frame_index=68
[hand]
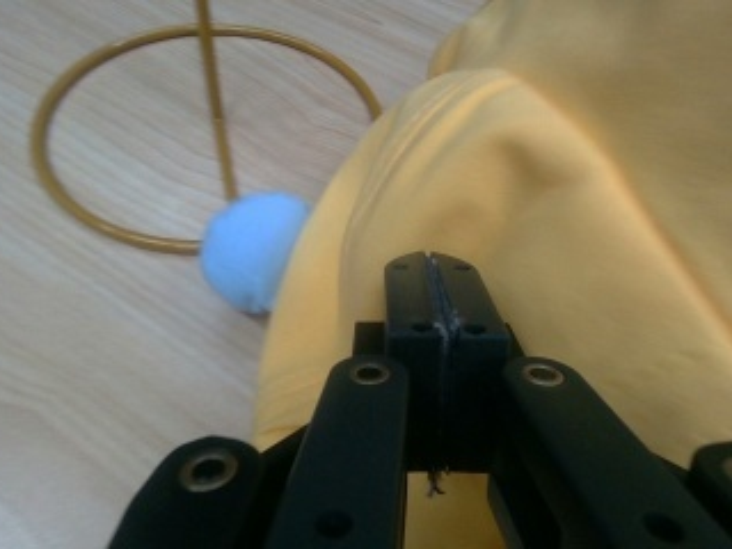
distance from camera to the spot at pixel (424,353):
0.080 metres.
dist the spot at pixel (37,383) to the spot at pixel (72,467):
0.032 metres.
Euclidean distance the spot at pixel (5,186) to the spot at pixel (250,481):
0.211 metres.
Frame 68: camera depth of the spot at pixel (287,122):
0.248 metres.
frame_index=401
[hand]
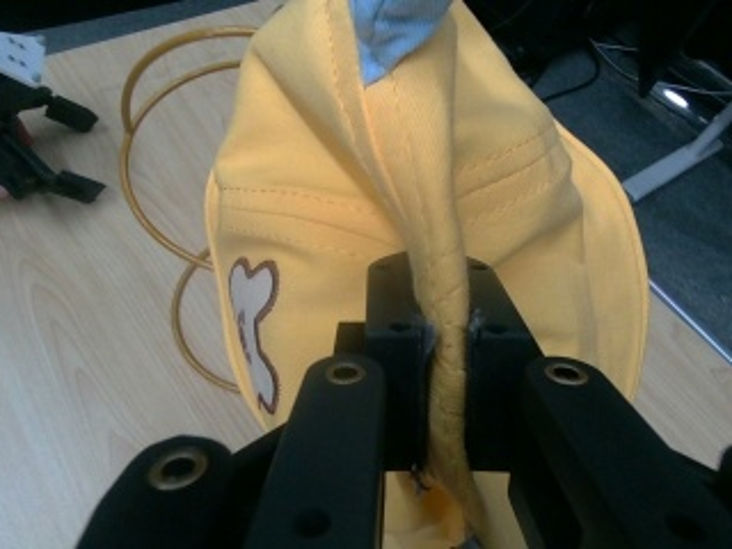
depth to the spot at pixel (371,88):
0.088 metres.
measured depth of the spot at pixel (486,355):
0.078 metres.
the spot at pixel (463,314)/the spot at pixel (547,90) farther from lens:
The spot at pixel (547,90).
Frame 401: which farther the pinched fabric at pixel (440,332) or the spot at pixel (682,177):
The spot at pixel (682,177).
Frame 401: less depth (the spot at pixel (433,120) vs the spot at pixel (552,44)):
The spot at pixel (433,120).
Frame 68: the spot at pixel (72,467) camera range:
0.151 metres.
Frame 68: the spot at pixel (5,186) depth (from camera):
0.207 metres.
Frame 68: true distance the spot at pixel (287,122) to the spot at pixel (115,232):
0.098 metres.
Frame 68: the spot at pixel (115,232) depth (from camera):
0.198 metres.
